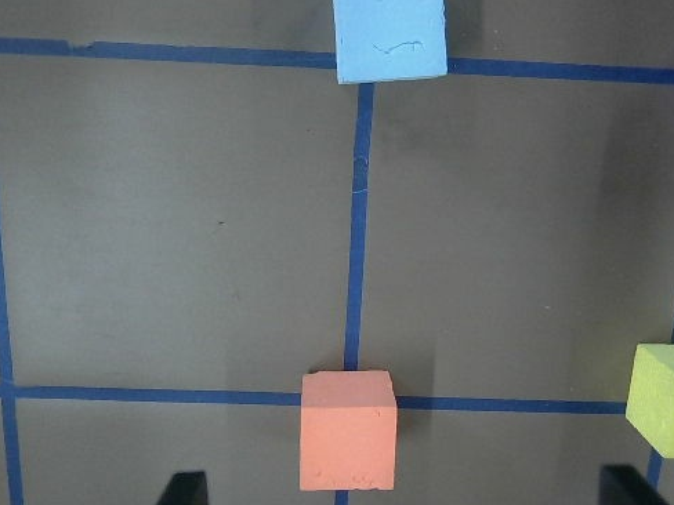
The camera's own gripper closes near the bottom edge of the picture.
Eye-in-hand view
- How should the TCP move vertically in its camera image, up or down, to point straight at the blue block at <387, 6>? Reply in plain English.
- In the wrist camera image, pointing straight at the blue block at <387, 6> requires the gripper to move up.
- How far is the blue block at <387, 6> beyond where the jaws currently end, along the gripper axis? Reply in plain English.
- The approach depth from the fingertips to the blue block at <387, 6> is about 21.3 cm.
